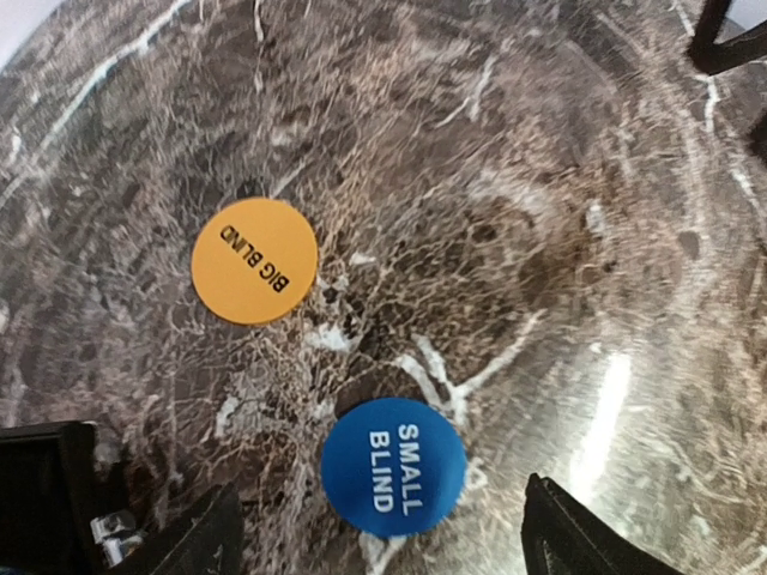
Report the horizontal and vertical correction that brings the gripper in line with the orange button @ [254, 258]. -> Left by 4.6 cm / up by 3.8 cm
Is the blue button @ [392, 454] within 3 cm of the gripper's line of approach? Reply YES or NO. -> YES
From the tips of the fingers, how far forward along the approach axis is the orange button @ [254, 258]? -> 7.6 cm
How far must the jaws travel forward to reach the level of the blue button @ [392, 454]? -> 3.3 cm
